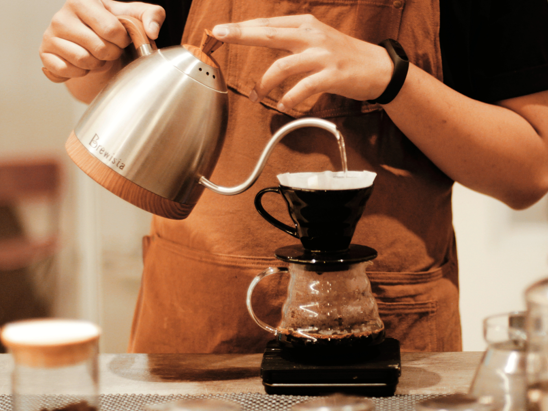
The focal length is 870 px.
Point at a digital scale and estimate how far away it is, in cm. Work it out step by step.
Pixel: (332, 371)
Endpoints: (261, 372), (401, 369)
Span in pixels = sqrt((401 - 261)**2 + (372 - 369)**2) = 140 px
Physical span ~ 15.7 cm
Depth = focal length * physical span / span in pixels = 870 * 15.7 / 140 = 97.6 cm
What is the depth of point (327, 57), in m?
1.05
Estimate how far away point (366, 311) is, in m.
1.01
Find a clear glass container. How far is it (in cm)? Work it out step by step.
Pixel: (325, 306)
Endpoints: (247, 296), (379, 315)
Span in pixels = sqrt((379 - 247)**2 + (315 - 296)**2) = 133 px
Physical span ~ 15.4 cm
Depth = focal length * physical span / span in pixels = 870 * 15.4 / 133 = 100.7 cm
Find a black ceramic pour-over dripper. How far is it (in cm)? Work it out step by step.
Pixel: (320, 215)
Endpoints: (256, 208), (359, 219)
Span in pixels = sqrt((359 - 256)**2 + (219 - 208)**2) = 104 px
Physical span ~ 11.7 cm
Depth = focal length * physical span / span in pixels = 870 * 11.7 / 104 = 97.9 cm
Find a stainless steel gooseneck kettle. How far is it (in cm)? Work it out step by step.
Pixel: (162, 126)
Endpoints: (72, 157), (329, 121)
Span in pixels = sqrt((329 - 72)**2 + (157 - 121)**2) = 260 px
Physical span ~ 29.5 cm
Depth = focal length * physical span / span in pixels = 870 * 29.5 / 260 = 98.7 cm
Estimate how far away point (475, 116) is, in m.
1.18
